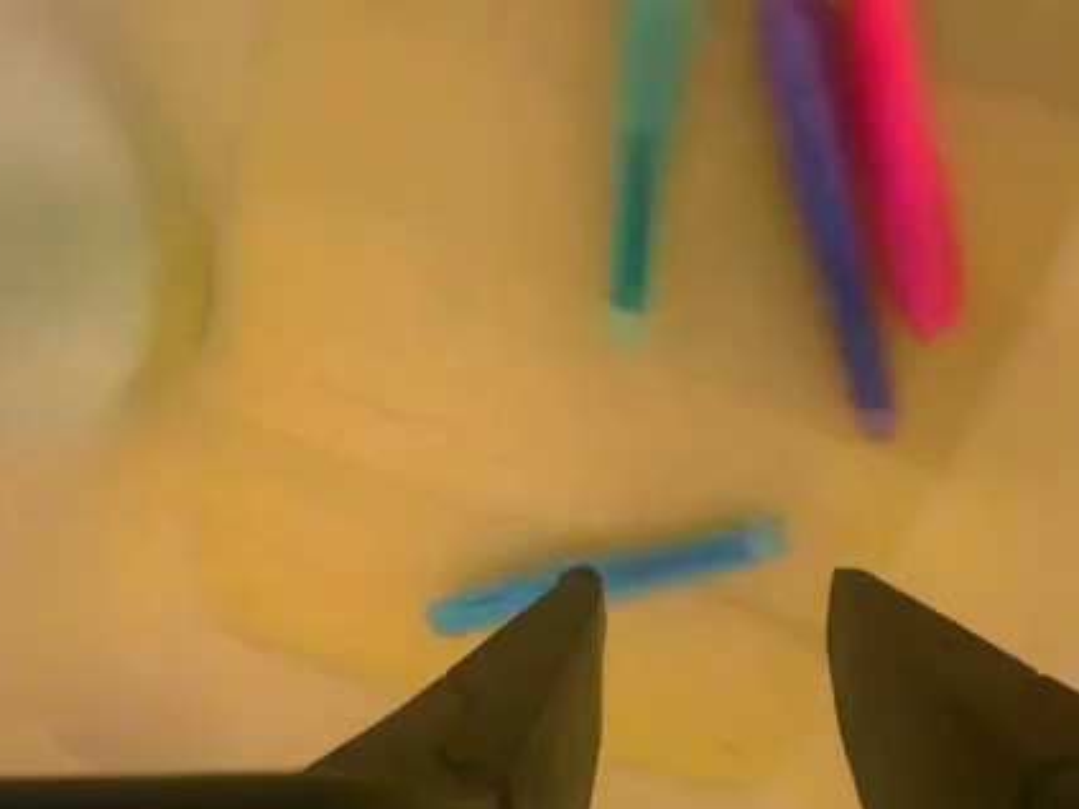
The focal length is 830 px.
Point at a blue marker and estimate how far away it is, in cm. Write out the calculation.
Pixel: (641, 572)
Edge pixels: (427, 617), (784, 542)
Apparent span = sqrt((784 - 427)^2 + (617 - 542)^2) = 365 px
True span: about 9.3 cm
Depth = focal length * true span / apparent span = 830 * 9.3 / 365 = 21.1 cm
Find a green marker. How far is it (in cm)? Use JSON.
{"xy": [641, 123], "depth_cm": 16.2}
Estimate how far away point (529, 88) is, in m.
0.163
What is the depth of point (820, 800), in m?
0.226
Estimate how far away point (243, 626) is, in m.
0.224
